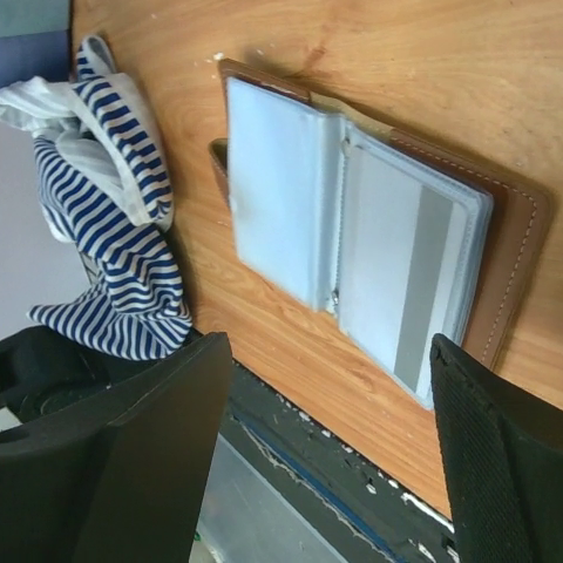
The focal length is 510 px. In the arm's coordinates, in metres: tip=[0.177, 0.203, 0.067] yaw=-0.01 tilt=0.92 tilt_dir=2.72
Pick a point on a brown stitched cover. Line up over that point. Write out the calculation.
Brown stitched cover: pixel (523, 210)
Spot straight below the gripper: (424, 294)
Offset right in the image ≈ 0.026 m
Offset up in the image ≈ 0.036 m
Image right, in the arm's axes = (cos(yaw), sin(yaw)) = (cos(-0.01), sin(-0.01)) = (1.000, -0.010)
Image up, in the arm's axes = (-sin(yaw), cos(yaw)) = (0.010, 1.000)
Move = offset right * image right + offset up * image up = 0.026 * (1.000, -0.010) + 0.036 * (0.010, 1.000) = (0.026, 0.036) m
Target = tip + move = (0.177, 0.203) + (0.026, 0.036) = (0.203, 0.239) m
Length of the move = sqrt(0.026^2 + 0.036^2) = 0.044 m
Lined up to begin with (within 0.02 m)? 0.044 >= 0.02, so no
